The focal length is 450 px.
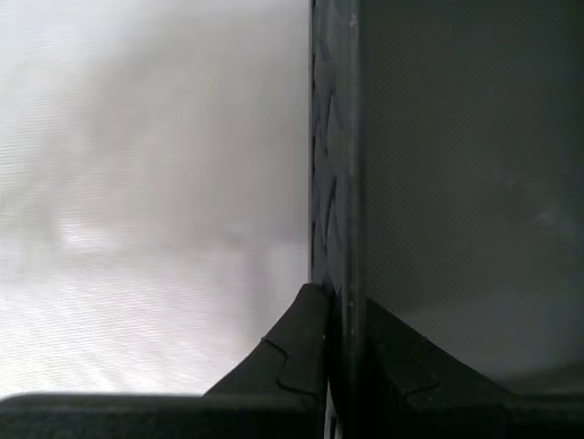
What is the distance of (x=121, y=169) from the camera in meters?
0.15

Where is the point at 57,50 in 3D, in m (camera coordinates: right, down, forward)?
(-0.078, -0.056, 0.147)

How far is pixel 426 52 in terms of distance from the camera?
15.6 centimetres

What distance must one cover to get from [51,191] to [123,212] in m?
0.02

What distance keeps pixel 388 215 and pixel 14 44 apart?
0.452ft

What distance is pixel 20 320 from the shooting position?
0.458 feet

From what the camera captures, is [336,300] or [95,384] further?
[95,384]

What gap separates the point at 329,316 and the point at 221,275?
67 mm

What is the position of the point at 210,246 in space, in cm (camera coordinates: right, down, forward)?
(-2.7, 0.9, 14.6)

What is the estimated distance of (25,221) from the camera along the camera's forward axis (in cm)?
14.2

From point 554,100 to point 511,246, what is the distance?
0.183ft

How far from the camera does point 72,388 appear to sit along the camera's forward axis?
0.456 feet

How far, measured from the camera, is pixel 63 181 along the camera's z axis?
0.473 ft

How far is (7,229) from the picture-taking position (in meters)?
0.14

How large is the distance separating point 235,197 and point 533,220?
0.352 feet

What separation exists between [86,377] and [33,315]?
0.03m

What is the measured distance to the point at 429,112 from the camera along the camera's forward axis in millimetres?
156

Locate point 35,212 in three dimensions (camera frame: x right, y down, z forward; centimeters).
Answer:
(-8.4, -0.2, 14.3)

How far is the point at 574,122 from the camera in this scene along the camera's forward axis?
0.537 feet
